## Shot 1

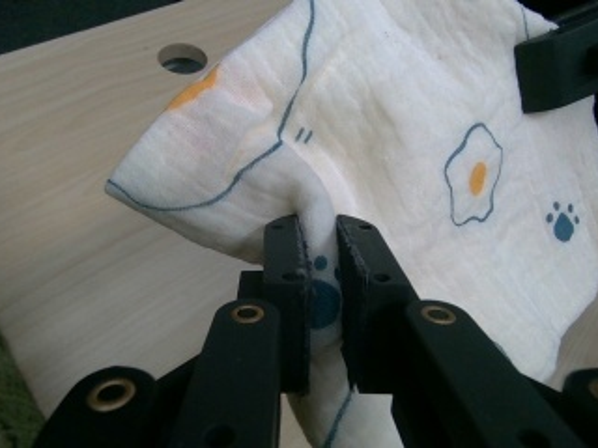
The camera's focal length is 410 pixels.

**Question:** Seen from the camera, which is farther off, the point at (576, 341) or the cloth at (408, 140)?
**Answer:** The point at (576, 341).

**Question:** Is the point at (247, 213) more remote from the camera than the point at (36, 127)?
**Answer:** No.

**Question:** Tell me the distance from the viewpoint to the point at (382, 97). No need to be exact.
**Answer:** 0.11 m.

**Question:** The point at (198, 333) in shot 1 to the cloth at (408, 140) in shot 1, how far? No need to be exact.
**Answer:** 0.21 m.

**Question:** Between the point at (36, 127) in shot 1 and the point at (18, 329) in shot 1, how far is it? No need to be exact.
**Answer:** 0.17 m.

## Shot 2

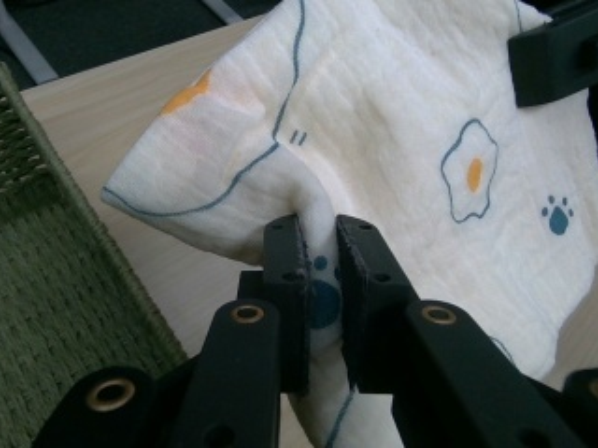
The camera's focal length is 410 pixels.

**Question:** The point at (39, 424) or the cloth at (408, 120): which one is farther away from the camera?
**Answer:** The point at (39, 424).

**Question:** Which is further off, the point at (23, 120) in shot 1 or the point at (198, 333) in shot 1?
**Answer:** The point at (23, 120) in shot 1.

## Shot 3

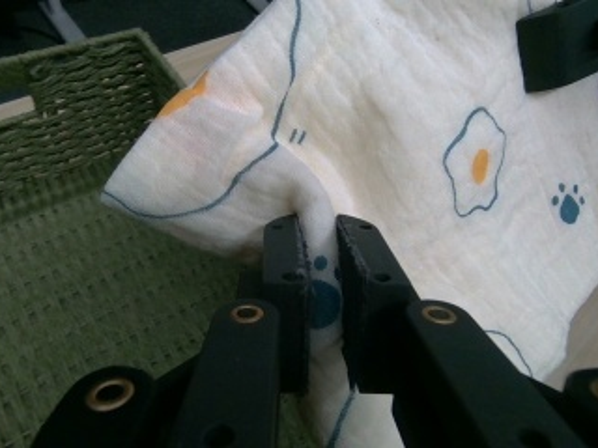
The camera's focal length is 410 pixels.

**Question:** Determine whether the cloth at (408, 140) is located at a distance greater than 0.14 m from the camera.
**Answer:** No.

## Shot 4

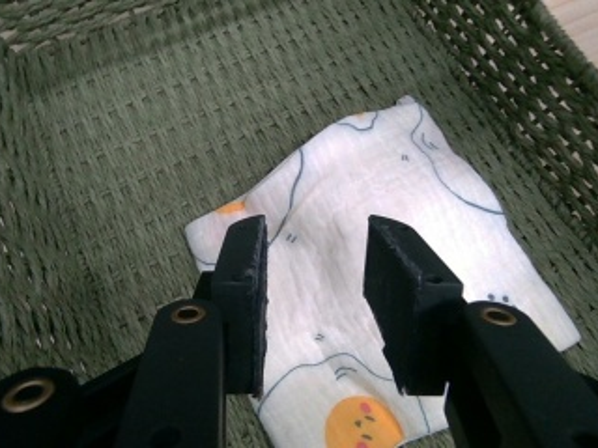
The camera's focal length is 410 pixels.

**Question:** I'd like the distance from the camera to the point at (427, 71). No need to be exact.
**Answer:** 0.26 m.

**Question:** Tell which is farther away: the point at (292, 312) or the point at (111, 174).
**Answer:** The point at (111, 174).

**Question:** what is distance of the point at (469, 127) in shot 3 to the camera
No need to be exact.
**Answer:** 0.12 m.

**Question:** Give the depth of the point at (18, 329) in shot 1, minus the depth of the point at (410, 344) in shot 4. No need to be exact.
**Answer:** 0.18 m.

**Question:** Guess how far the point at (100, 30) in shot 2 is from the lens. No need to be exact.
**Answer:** 1.50 m.

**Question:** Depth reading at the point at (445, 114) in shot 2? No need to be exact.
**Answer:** 0.12 m.

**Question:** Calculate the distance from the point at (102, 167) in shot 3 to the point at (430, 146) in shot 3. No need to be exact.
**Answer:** 0.32 m.

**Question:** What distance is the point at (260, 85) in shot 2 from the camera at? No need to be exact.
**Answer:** 0.10 m.

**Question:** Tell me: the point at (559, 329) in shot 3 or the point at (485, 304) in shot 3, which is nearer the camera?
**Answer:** The point at (485, 304) in shot 3.

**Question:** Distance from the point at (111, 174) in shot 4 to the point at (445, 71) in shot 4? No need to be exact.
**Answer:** 0.21 m.

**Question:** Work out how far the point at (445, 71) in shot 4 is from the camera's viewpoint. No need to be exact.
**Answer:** 0.26 m.

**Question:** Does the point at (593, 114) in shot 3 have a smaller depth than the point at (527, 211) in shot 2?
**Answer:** No.

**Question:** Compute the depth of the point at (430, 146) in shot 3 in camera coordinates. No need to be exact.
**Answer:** 0.11 m.

